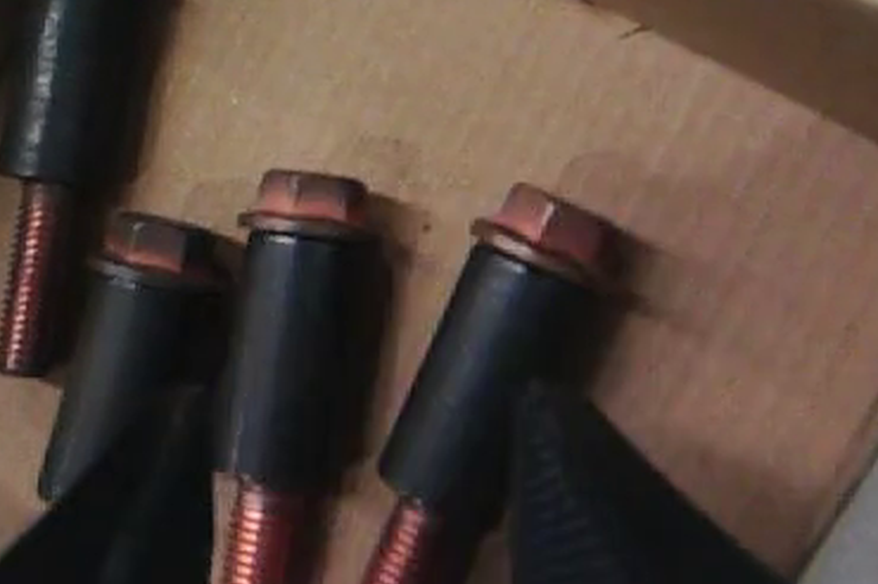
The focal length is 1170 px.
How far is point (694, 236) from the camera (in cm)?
16.1
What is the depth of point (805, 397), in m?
0.153
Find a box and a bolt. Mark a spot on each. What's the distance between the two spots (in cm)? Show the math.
Box: at (440, 3), depth ≈ 18.2 cm
Bolt: at (518, 309), depth ≈ 15.1 cm
Gap in the image plane ≈ 4.3 cm
Depth gap = 18.2 - 15.1 = 3.1 cm
Straight-line distance = √(gap in the image plane² + depth gap²) = √(4.3² + 3.1²) = 5.3 cm
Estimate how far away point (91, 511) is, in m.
0.092
